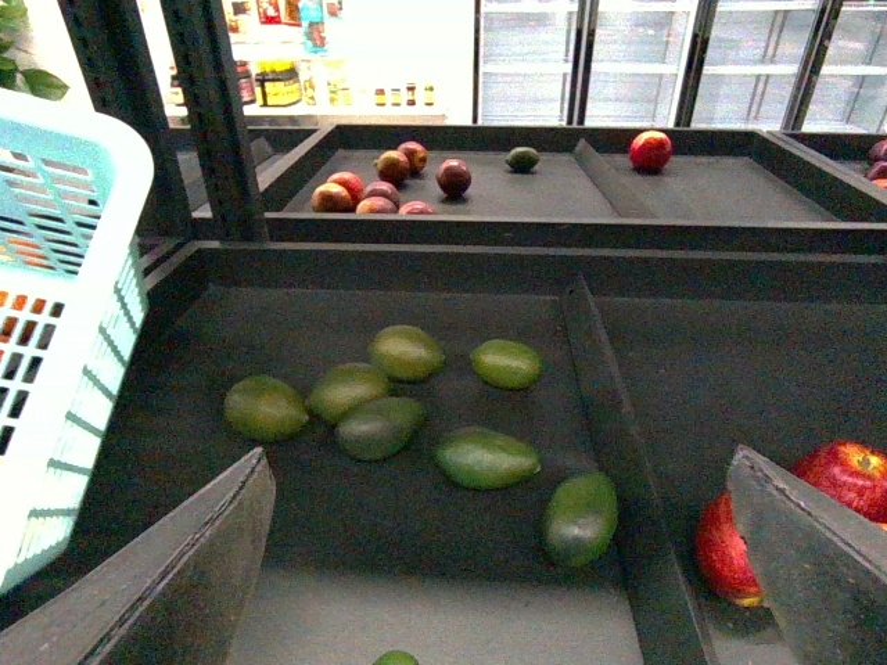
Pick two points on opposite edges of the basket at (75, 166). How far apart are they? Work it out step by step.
Actual span: about 25.8 cm
Edges: (76, 110), (76, 516)
Apparent span = 516 - 110 = 406 px
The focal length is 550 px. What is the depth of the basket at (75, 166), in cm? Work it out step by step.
Depth = focal length * actual span / apparent span = 550 * 25.8 / 406 = 35.0 cm
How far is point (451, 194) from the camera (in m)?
1.237
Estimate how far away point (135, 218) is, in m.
0.300
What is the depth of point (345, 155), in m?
1.557
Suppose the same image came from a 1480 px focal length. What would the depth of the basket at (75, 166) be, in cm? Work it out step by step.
Depth = focal length * actual span / apparent span = 1480 * 25.8 / 406 = 94.0 cm
